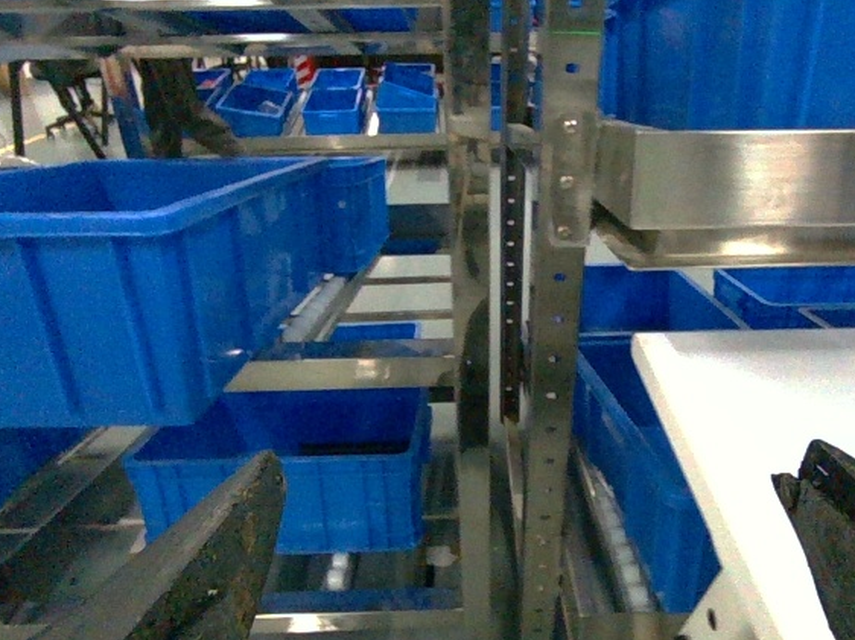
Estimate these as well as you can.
How far should I advance the hand so its fingertips are level with the large blue crate at [127, 281] in centimeters? Answer in JSON. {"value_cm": 32.2}
Sideways adjustment for the large blue crate at [127, 281] in centimeters? Answer in JSON. Count right as positive. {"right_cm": -26.4}
